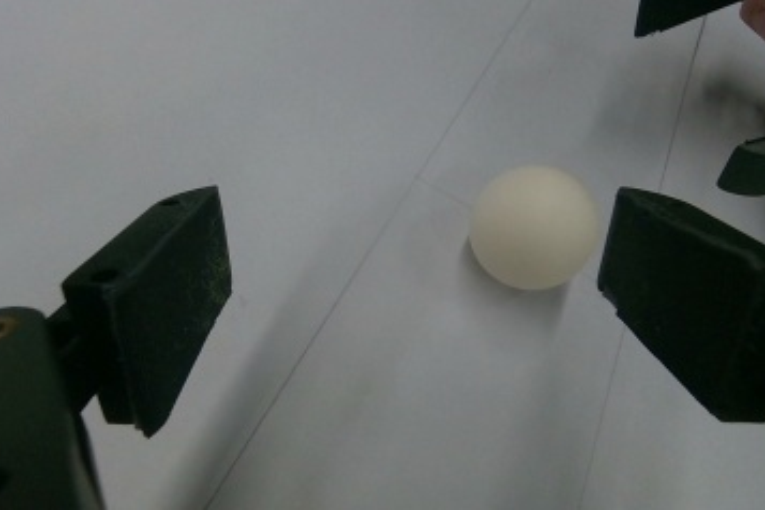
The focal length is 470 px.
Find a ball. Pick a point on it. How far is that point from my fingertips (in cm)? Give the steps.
Where the fingertips would meet: pixel (406, 232), depth ≈ 10.8 cm
Ball: pixel (536, 226), depth ≈ 13.4 cm
Ahead = object depth - fingertip depth = 13.4 - 10.8 = 2.6 cm
Right of the fingertips ≈ 3.9 cm
Down from the fingertips ≈ -0.3 cm
Distance = √(ahead² + right² + down²) = √(2.6² + 3.9² + (-0.3)²) = 4.7 cm
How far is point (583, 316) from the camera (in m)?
0.165
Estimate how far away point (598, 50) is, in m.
0.244
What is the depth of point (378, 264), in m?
0.157
